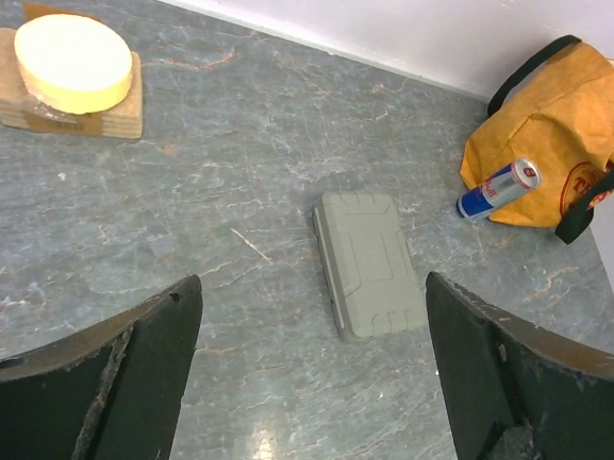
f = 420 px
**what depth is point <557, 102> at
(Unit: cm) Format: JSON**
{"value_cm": 63.5}

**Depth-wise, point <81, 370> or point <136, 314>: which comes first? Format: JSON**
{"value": "point <81, 370>"}

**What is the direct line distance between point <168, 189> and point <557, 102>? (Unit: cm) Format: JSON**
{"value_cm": 59.2}

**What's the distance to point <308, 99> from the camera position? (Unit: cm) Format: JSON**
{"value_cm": 68.0}

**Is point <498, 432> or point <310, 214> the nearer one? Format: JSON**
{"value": "point <498, 432>"}

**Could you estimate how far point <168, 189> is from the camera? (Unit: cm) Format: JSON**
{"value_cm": 52.6}

